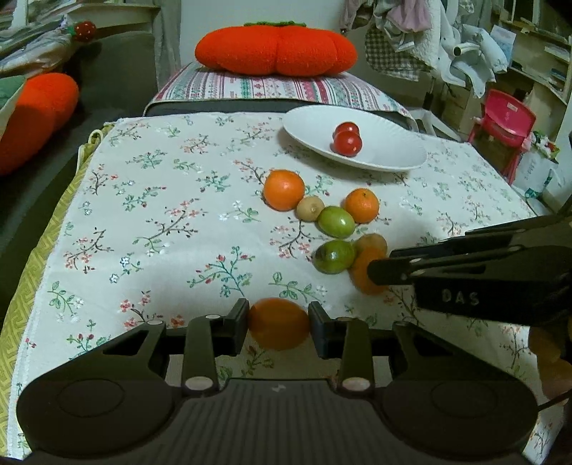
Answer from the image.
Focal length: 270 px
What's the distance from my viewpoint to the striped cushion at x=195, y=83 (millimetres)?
432 millimetres
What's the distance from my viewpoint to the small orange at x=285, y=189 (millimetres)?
256 millimetres
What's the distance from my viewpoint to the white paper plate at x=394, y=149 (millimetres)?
366 millimetres
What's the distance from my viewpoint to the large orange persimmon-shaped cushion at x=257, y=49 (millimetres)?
397 millimetres
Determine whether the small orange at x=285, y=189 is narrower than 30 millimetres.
no
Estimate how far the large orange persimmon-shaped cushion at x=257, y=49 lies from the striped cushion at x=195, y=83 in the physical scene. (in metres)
0.135 metres
